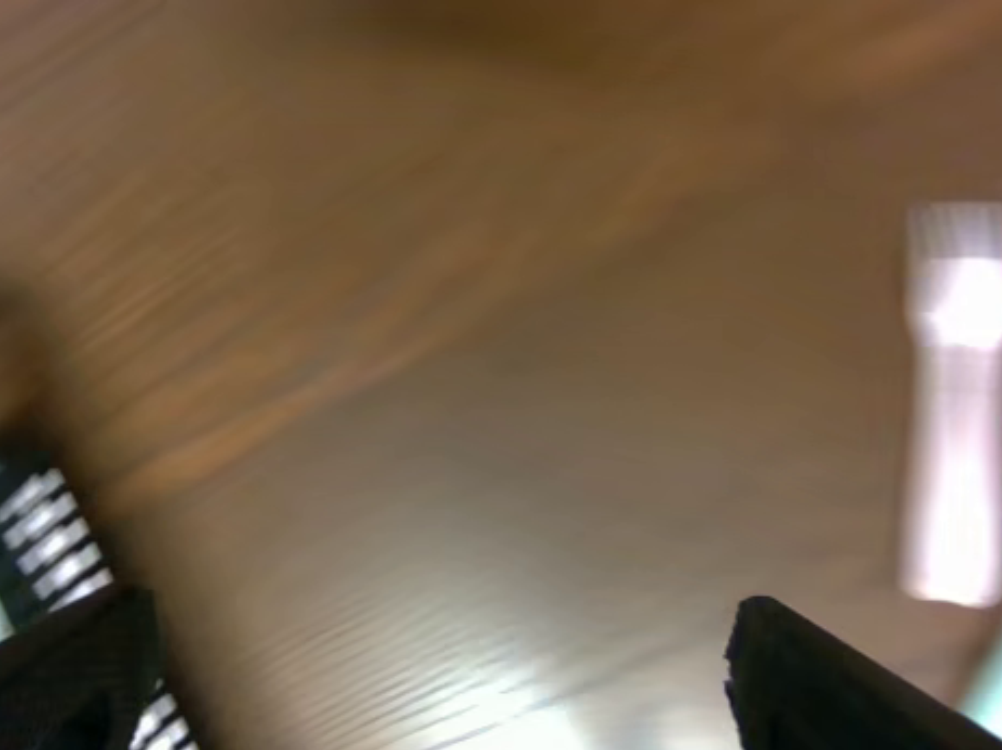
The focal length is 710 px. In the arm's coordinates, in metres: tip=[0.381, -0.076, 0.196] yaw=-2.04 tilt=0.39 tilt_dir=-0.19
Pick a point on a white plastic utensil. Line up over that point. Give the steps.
White plastic utensil: pixel (977, 269)
Going straight down, the gripper lands at: (496, 443)
Gap right in the picture ≈ 0.190 m
Gap up in the picture ≈ 0.073 m
Picture right, in the arm's axes = (cos(yaw), sin(yaw)) = (cos(-2.04), sin(-2.04)) = (-0.452, -0.892)
Picture up, in the arm's axes = (-sin(yaw), cos(yaw)) = (0.892, -0.452)
Move = gap right · picture right + gap up · picture up = 0.190 · (-0.452, -0.892) + 0.073 · (0.892, -0.452) = (-0.021, -0.202) m
New position = tip + move = (0.381, -0.076) + (-0.021, -0.202) = (0.360, -0.278) m
Length of the move = √((-0.021)² + (-0.202)²) = 0.203 m
Lined up before the move (within 0.02 m)? 0.203 ≥ 0.02, so no
